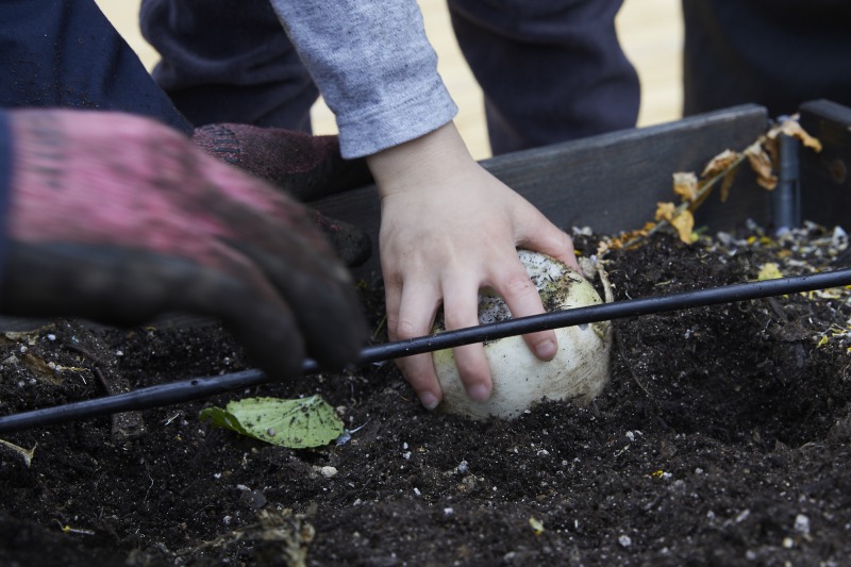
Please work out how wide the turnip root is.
4.5 inches.
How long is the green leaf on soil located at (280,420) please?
3.3 inches.
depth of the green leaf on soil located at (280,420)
32.0 inches.
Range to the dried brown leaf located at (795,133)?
38.3 inches.
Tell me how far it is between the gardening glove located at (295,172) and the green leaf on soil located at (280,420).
6.4 inches.
